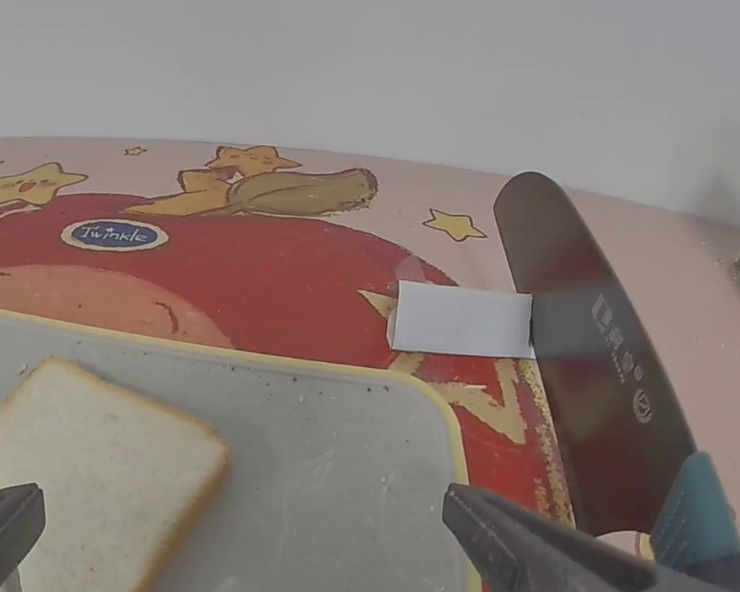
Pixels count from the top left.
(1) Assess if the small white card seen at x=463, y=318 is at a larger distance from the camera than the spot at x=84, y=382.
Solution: yes
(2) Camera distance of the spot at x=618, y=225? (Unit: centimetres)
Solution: 36.1
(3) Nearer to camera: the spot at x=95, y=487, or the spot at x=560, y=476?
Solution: spot at x=95, y=487
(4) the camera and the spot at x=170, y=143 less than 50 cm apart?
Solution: yes
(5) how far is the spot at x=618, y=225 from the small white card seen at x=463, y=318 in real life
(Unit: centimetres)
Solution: 26.0
